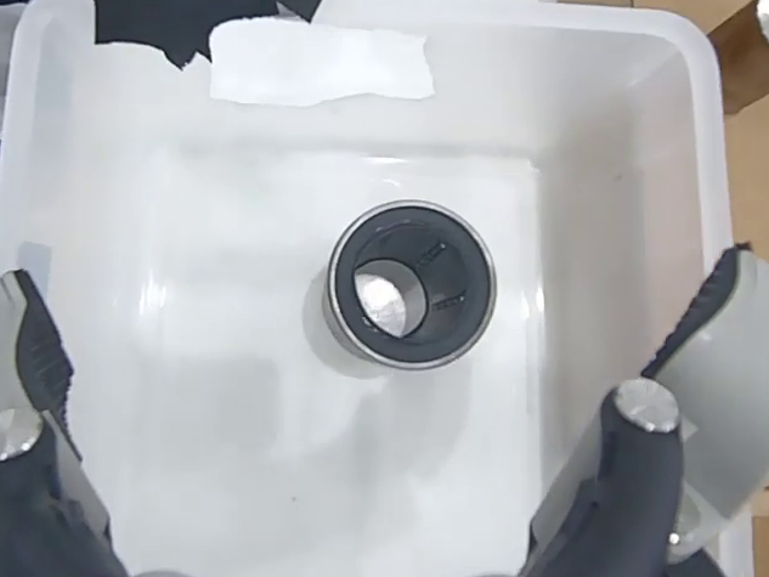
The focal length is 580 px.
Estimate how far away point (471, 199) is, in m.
0.252
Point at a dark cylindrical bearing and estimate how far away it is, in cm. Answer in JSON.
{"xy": [408, 278], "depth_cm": 24.1}
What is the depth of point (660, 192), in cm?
17.6
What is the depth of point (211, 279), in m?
0.240
